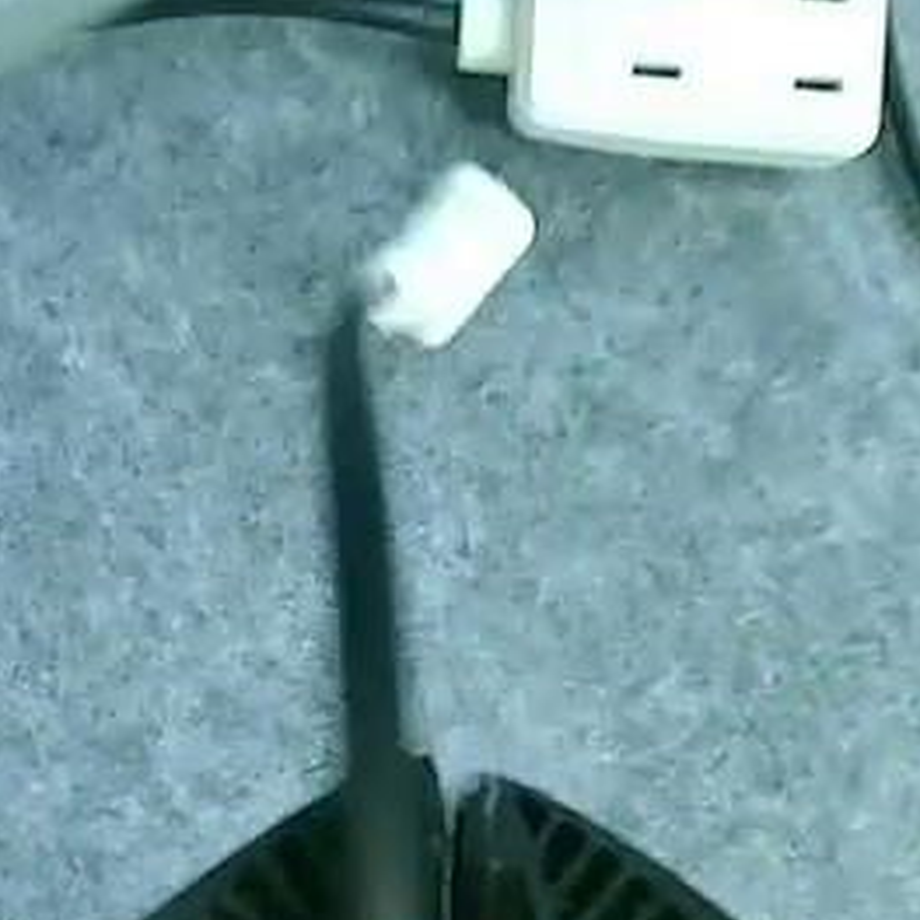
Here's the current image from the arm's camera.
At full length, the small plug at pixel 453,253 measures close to three centimetres.
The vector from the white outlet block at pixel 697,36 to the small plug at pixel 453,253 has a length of four centimetres.
